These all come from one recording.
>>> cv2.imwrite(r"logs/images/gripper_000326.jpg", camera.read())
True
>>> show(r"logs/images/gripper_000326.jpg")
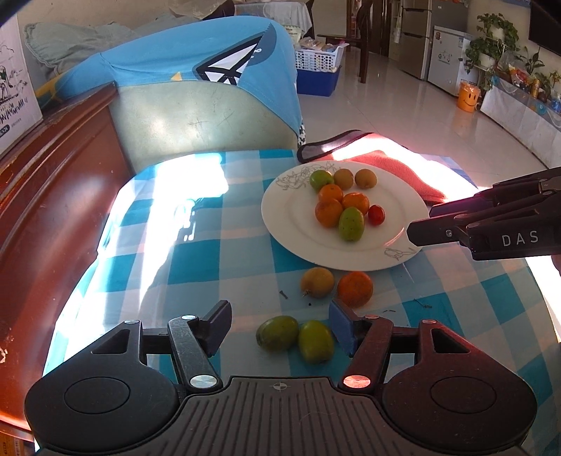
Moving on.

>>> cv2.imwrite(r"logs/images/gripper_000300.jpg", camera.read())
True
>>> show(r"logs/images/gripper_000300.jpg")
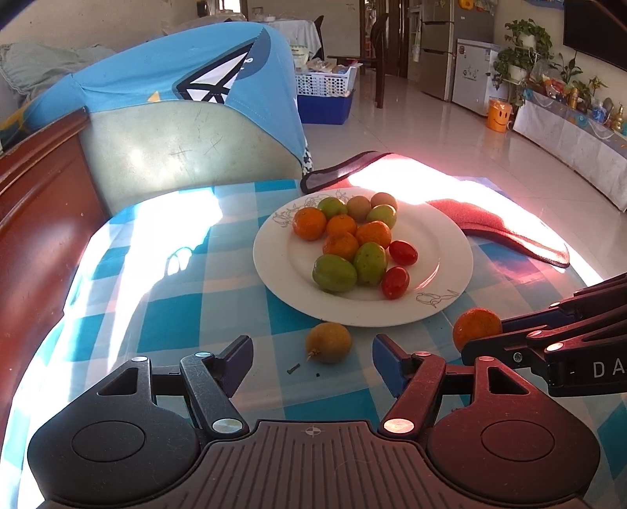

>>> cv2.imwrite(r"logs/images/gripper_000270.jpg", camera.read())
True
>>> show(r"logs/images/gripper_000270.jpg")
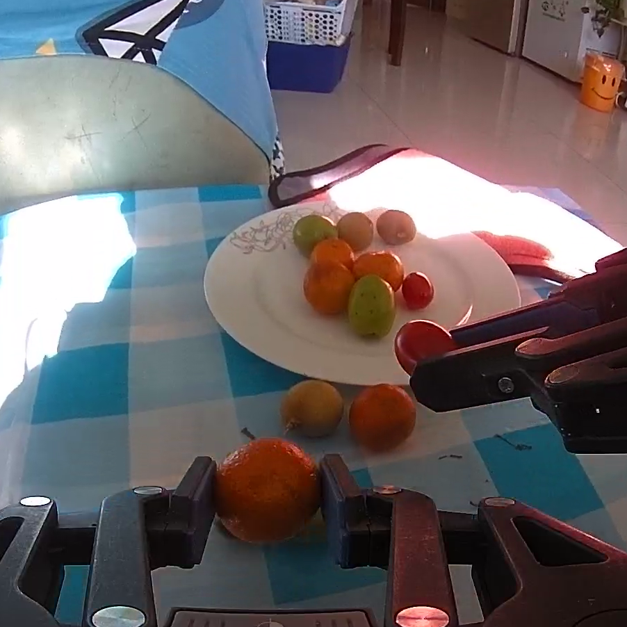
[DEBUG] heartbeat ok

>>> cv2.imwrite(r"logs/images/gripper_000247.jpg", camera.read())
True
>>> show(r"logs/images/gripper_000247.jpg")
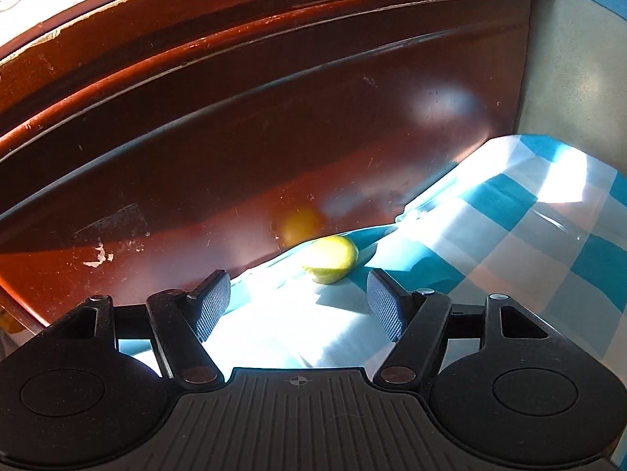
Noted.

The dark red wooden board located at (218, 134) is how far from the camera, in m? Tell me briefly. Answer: Depth: 0.139 meters.
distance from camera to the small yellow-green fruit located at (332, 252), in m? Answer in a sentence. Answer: I'd say 0.203 meters.
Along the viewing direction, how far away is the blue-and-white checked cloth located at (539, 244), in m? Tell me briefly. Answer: Maybe 0.197 meters.
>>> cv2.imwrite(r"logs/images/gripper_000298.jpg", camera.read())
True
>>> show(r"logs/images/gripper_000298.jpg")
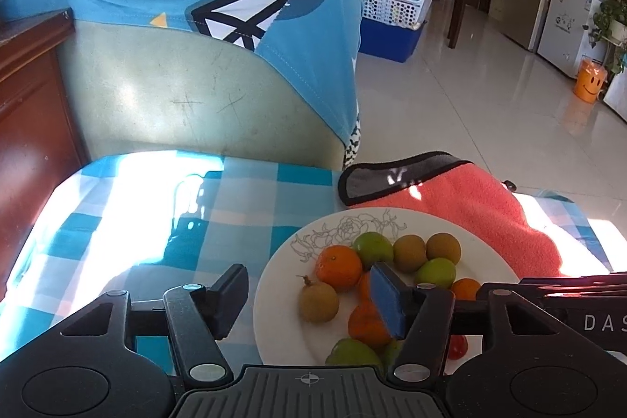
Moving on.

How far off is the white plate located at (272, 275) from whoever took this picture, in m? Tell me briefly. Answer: Depth: 0.239 meters.
